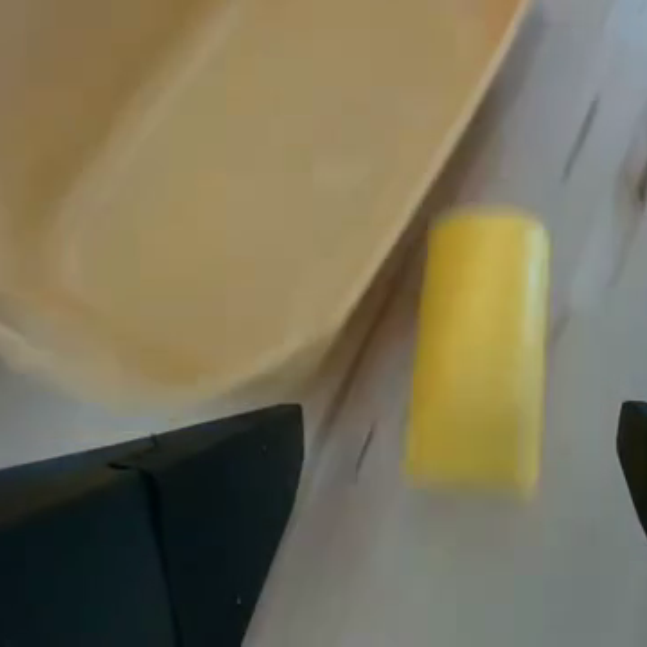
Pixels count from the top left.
**Question:** What's the sideways correction so the jaws line up with the yellow bar? Report lengths in cm.
**Answer:** Right 0.5 cm

**Question:** In the gripper's frame, what's the up/down move from the current aim to the yellow bar? Report lengths in cm.
**Answer:** Up 1.1 cm

**Question:** How far sideways, vertically and forward or back is the orange tray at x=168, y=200 from the tool tip?
a: right 7.6 cm, up 3.4 cm and forward 6.6 cm b: right 7.6 cm, down 3.4 cm and forward 6.6 cm c: left 7.6 cm, down 3.4 cm and forward 6.6 cm d: left 7.6 cm, up 3.4 cm and forward 6.6 cm
**Answer:** d: left 7.6 cm, up 3.4 cm and forward 6.6 cm

**Question:** Estimate how much forward motion is left before the fingertips draw even with the yellow bar. Report lengths in cm.
**Answer:** 1.5 cm

